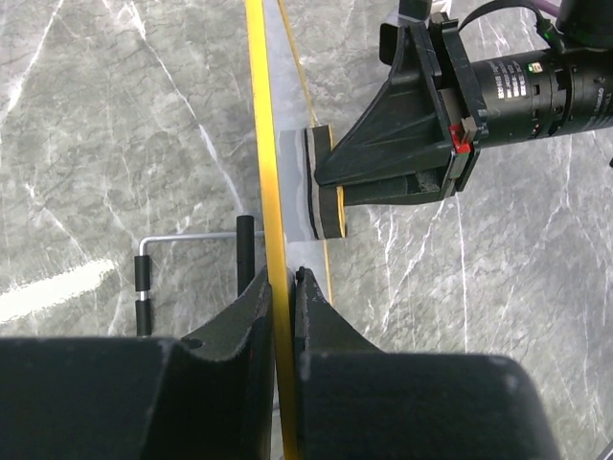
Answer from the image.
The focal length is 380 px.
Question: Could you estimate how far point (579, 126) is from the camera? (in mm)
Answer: It's 241 mm away.

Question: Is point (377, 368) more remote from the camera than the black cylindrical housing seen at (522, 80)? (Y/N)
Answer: N

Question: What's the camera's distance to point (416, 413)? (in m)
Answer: Looks like 0.030 m.

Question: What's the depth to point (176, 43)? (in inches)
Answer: Point (176, 43) sits about 12.2 in away.

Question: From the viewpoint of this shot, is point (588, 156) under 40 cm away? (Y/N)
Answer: N

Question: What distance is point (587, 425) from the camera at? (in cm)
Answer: Close to 48.9 cm.

